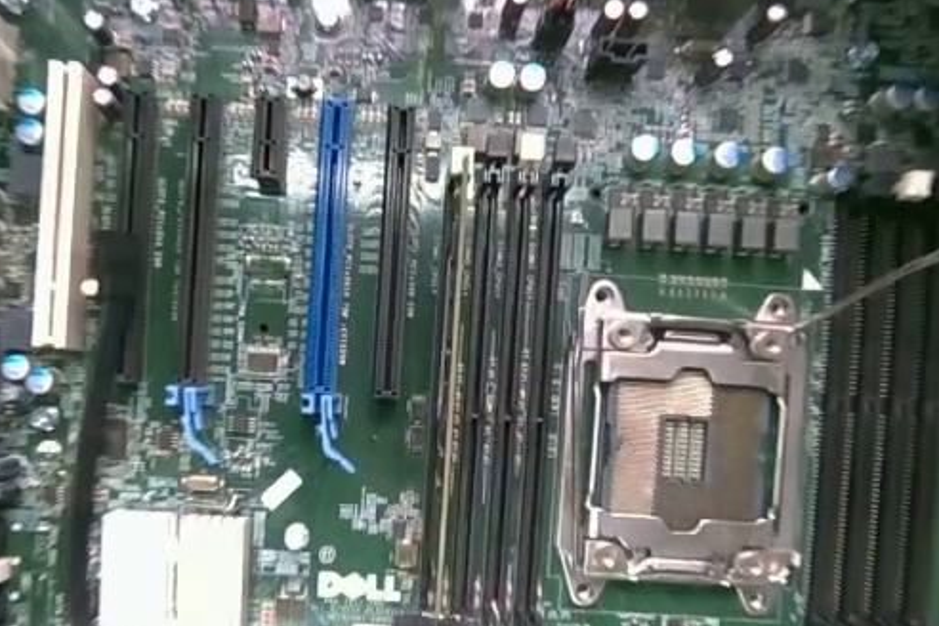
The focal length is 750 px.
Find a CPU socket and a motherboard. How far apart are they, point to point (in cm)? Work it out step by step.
CPU socket: pixel (682, 420), depth: about 23.7 cm
Motherboard: pixel (487, 235), depth: about 23.6 cm
Difference in the image plane: about 8.5 cm
Depth difference = 23.7 - 23.6 = 0.1 cm
Distance = sqrt(difference in the image plane^2 + depth difference^2) = sqrt(8.5^2 + 0.1^2) = 8.5 cm
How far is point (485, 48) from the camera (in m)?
0.238
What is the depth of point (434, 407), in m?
0.238
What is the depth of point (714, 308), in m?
0.239
